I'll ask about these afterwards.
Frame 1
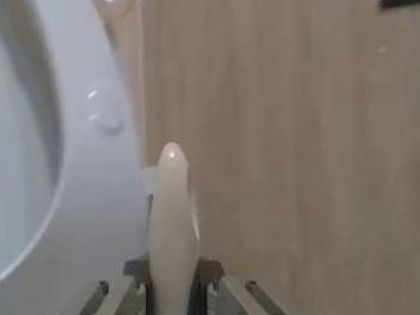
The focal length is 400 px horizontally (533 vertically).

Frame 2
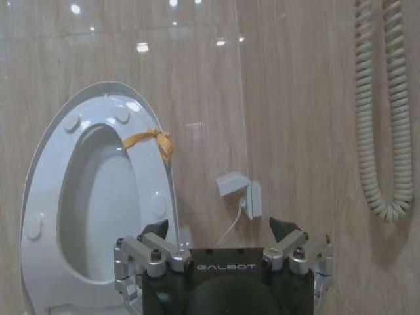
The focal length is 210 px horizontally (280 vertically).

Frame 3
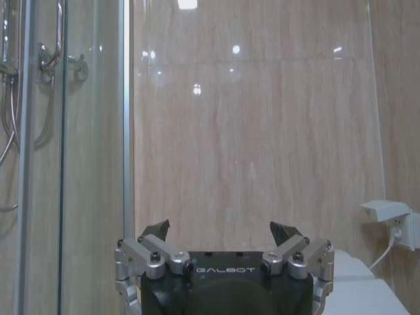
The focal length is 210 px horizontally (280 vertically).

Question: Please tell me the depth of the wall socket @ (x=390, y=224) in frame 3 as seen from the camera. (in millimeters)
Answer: Maybe 793 mm.

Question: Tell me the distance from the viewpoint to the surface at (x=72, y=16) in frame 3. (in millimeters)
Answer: The camera is 563 mm from the surface at (x=72, y=16) in frame 3.

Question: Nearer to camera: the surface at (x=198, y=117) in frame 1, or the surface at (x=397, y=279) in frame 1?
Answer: That's the surface at (x=397, y=279) in frame 1.

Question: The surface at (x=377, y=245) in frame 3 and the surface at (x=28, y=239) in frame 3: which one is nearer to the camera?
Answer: Looks like the surface at (x=28, y=239) in frame 3.

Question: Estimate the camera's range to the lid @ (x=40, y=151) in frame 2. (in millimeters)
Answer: The depth is 554 mm.

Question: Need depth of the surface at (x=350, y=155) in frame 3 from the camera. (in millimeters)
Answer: It's about 872 mm away.

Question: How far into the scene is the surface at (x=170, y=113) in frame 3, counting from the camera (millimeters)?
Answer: Depth: 917 mm.

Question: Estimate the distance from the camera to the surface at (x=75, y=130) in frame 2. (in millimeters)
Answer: The depth is 546 mm.

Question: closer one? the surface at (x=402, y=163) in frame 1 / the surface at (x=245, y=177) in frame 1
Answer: The surface at (x=402, y=163) in frame 1, it seems.

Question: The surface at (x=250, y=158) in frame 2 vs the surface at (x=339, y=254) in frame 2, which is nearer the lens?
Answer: The surface at (x=339, y=254) in frame 2, it seems.

